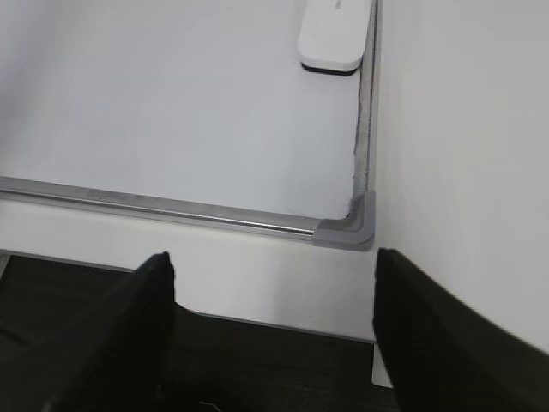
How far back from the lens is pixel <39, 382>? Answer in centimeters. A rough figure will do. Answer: Approximately 6 cm.
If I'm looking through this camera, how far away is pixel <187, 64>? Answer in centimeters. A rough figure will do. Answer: Roughly 42 cm from the viewpoint.
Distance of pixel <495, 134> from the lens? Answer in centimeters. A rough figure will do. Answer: Somewhere near 37 cm.
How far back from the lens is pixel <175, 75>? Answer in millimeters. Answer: Approximately 411 mm.
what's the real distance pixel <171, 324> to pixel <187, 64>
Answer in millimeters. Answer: Straight line: 348 mm.
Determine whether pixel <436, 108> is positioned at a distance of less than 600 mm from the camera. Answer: yes
